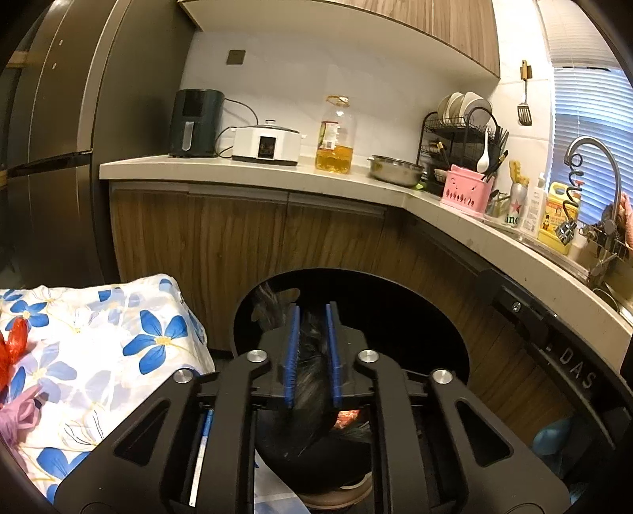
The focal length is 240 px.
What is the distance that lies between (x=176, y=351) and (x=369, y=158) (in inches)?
46.03

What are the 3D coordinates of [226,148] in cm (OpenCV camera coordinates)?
(-40.1, -47.2, 98.2)

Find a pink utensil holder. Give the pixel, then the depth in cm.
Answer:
[468,191], 60.3 cm

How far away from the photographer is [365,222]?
709mm

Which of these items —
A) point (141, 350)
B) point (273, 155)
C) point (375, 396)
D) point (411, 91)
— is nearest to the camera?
point (375, 396)

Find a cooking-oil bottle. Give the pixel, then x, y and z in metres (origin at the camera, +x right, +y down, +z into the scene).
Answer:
(335, 137), at (0.087, -0.464, 0.894)

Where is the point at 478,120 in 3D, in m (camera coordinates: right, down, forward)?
(0.732, -0.583, 0.765)

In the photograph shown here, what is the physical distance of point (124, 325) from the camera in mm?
227

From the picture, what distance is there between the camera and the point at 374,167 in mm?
1028

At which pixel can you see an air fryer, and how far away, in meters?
(196, 123), 0.779 meters

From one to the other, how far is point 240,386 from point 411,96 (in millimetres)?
1434

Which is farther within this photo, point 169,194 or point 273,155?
point 273,155

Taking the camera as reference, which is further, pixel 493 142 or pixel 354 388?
pixel 493 142

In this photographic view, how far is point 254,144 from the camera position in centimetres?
78.3

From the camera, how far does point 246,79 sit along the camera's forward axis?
3.042 feet

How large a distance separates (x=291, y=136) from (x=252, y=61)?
55.9 cm

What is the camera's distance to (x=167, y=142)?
93.5cm

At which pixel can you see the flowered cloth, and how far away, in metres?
(119, 356), 0.184 metres

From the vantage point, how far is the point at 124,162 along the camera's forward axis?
1.816 ft

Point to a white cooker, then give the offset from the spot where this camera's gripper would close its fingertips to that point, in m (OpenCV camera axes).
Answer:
(267, 144), offset (-0.165, -0.417, 0.660)

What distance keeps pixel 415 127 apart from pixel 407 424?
1397mm

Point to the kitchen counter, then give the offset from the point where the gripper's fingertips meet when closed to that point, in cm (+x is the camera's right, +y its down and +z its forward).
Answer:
(253, 172), offset (-15.9, -24.5, 47.2)

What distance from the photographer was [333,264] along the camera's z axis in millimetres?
750
